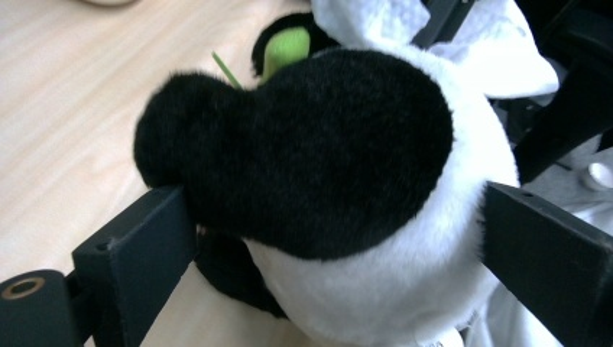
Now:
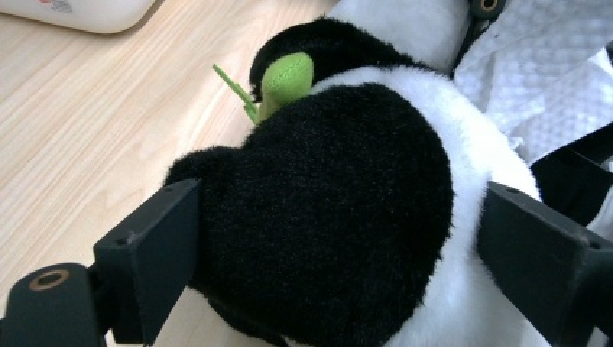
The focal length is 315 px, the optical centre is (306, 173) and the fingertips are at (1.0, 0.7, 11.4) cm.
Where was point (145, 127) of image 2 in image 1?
[136, 101]
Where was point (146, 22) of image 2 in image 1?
[142, 1]
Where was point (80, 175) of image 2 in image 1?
[64, 138]
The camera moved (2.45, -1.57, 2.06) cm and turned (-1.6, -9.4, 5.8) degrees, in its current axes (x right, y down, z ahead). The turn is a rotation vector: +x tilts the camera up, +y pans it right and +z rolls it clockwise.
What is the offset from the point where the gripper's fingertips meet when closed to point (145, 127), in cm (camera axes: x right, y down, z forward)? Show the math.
Match in image 1: (136, 101)
Lens distortion: small
Corrected for the turn = (136, 101) rotated by (1.6, 9.4, -5.8) degrees = (191, 111)
Shift in x = 191 − 145 = 46 px
Pixels from centre = 191 − 306 = -115 px
Depth = (focal length × move right − pixels from centre × move ahead) ÷ shift = (315 × 2.45 − (-115) × 2.06) ÷ 46 = (771.75 − (-236.9)) ÷ 46 = 1008.65 ÷ 46 = 21.9 cm
Right of the camera ≈ -11.3 cm
Down from the camera ≈ -3.2 cm
Offset = (right, down, depth) − fingertips = (-11.3, -3.2, 21.9) − (1.0, 0.7, 11.4) = (-12.3, -3.9, 10.5) cm
Between the fingers? no
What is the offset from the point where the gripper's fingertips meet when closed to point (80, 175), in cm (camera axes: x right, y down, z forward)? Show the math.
Match in image 1: (64, 138)
Lens distortion: small
Corrected for the turn = (64, 138) rotated by (1.6, 9.4, -5.8) degrees = (135, 153)
Shift in x = 135 − 80 = 55 px
Pixels from centre = 135 − 306 = -171 px
Depth = (focal length × move right − pixels from centre × move ahead) ÷ shift = (315 × 2.45 − (-171) × 2.06) ÷ 55 = (771.75 − (-352.26)) ÷ 55 = 1124.01 ÷ 55 = 20.4 cm
Right of the camera ≈ -14.8 cm
Down from the camera ≈ 0.1 cm
Offset = (right, down, depth) − fingertips = (-14.8, 0.1, 20.4) − (1.0, 0.7, 11.4) = (-15.8, -0.6, 9.0) cm
Between the fingers? no
